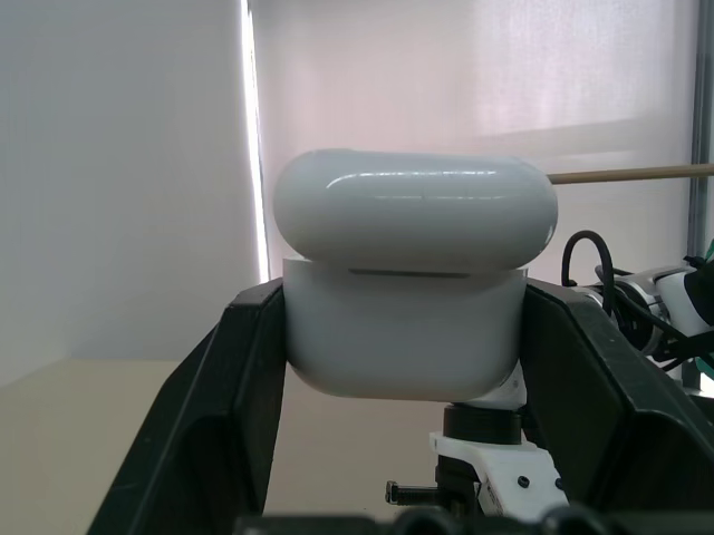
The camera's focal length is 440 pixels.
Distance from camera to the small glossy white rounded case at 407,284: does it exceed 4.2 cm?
Yep.
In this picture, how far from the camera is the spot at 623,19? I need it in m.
Around 0.889 m.
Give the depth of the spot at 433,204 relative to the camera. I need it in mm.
That's 72 mm.
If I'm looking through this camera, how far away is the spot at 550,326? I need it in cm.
Its depth is about 7.9 cm.
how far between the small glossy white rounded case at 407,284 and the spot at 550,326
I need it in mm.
27 mm
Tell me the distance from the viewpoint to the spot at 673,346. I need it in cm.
Looks like 30.1 cm.
